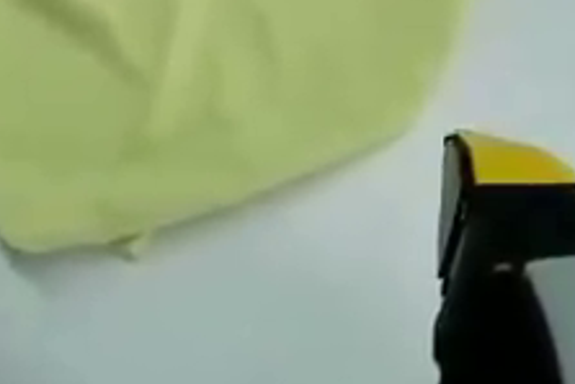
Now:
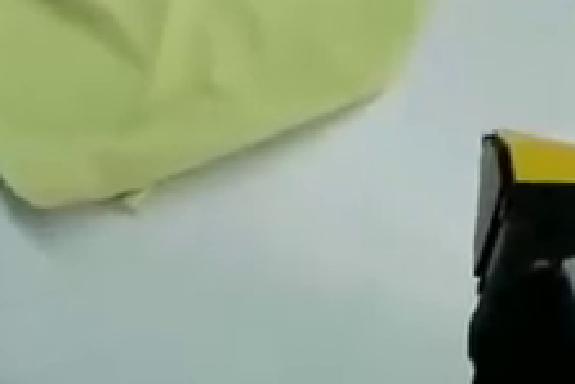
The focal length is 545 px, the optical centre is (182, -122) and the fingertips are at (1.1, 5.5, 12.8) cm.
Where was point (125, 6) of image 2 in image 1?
[127, 17]
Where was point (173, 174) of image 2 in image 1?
[178, 220]
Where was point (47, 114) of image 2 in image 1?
[40, 143]
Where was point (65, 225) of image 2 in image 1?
[61, 272]
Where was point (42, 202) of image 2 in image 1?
[33, 247]
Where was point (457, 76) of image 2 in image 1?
[493, 107]
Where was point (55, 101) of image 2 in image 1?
[49, 128]
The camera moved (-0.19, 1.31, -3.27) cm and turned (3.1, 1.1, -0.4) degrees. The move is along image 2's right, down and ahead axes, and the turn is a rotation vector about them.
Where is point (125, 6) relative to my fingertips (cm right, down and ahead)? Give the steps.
Match in image 1: (127, 17)
Lens distortion: small
Corrected for the turn = (127, 17) rotated by (-3.1, -1.1, 0.4) degrees = (114, 49)
Parallax in y = 49 − 6 = 43 px
Pixels from centre = 49 − (-122) = 171 px
Depth = (focal length × move down − pixels from centre × move ahead) ÷ parallax = (545 × 1.31 − 171 × (-3.27)) ÷ 43 = (713.95 − (-559.17)) ÷ 43 = 1273.12 ÷ 43 = 29.6 cm
Right of the camera ≈ -3.2 cm
Down from the camera ≈ 7.1 cm
Offset = (right, down, depth) − fingertips = (-3.2, 7.1, 29.6) − (1.1, 5.5, 12.8) = (-4.3, 1.6, 16.8) cm
Would the fingertips close on that exact spot? no
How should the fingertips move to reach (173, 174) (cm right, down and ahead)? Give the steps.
Match in image 1: (178, 220)
Lens distortion: too large to triangulate
Depth by eye ≈ 19.8 cm
Right of the camera ≈ -0.4 cm
Down from the camera ≈ 12.0 cm
Offset = (right, down, depth) − fingertips = (-0.4, 12.0, 19.8) − (1.1, 5.5, 12.8) = (-1.5, 6.5, 7.0) cm
Would the fingertips close on that exact spot? no
